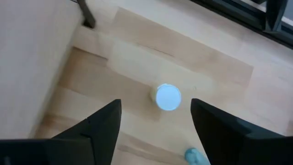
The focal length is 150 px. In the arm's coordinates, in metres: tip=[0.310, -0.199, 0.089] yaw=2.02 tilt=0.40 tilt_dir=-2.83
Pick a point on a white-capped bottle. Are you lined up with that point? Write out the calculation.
White-capped bottle: at (168, 97)
Going straight down, the gripper lands at: (153, 101)
Error right in the picture ≈ 0.015 m
Error up in the picture ≈ 0.004 m
Picture right, in the arm's axes = (cos(yaw), sin(yaw)) = (cos(2.02), sin(2.02)) = (-0.434, 0.901)
Picture up, in the arm's axes = (-sin(yaw), cos(yaw)) = (-0.901, -0.434)
Move = error right × picture right + error up × picture up = 0.015 × (-0.434, 0.901) + 0.004 × (-0.901, -0.434) = (-0.010, 0.012) m
Target = tip + move = (0.310, -0.199) + (-0.010, 0.012) = (0.300, -0.187) m
Length of the move = √((-0.010)² + 0.012²) = 0.016 m
Lined up (within 0.02 m)? 0.016 < 0.02, so yes
